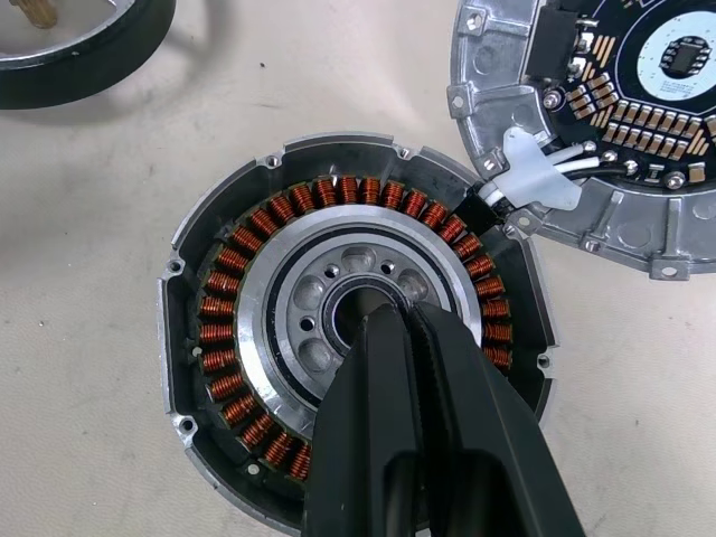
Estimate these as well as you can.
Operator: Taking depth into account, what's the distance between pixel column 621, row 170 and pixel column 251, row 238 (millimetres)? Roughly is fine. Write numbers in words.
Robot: Eighty-four millimetres
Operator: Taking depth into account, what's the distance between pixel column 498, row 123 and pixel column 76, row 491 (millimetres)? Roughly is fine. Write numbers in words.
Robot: One hundred thirty millimetres
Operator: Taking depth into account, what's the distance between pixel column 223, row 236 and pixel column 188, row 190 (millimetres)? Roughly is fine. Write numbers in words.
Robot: Thirty-two millimetres
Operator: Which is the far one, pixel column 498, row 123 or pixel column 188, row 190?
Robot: Pixel column 188, row 190
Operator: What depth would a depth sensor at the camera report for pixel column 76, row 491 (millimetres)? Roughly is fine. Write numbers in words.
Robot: One hundred one millimetres
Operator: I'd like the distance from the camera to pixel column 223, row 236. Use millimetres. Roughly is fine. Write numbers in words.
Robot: One hundred three millimetres
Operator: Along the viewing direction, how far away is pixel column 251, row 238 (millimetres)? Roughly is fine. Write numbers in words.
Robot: One hundred three millimetres
